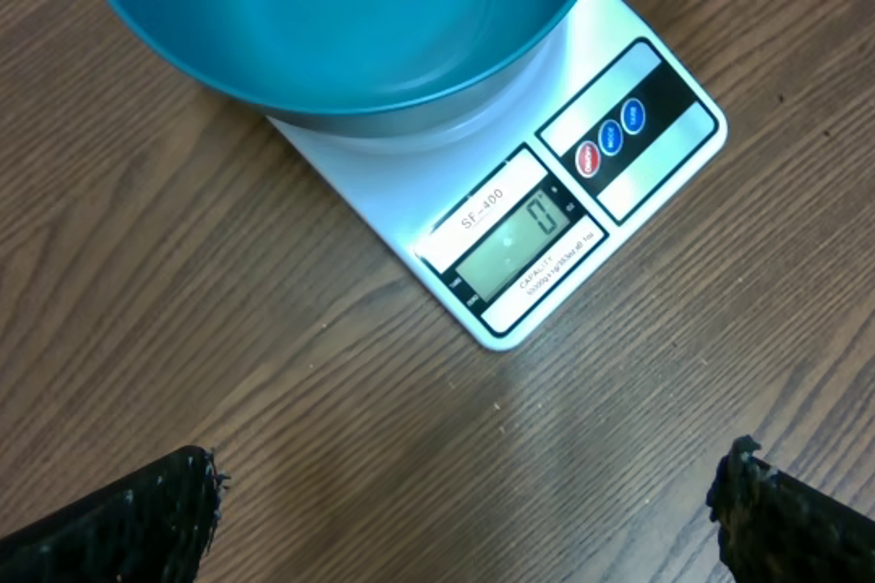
Q: From fingertips to the scale located at (x=506, y=196), what's the distance (cm)?
A: 15.3 cm
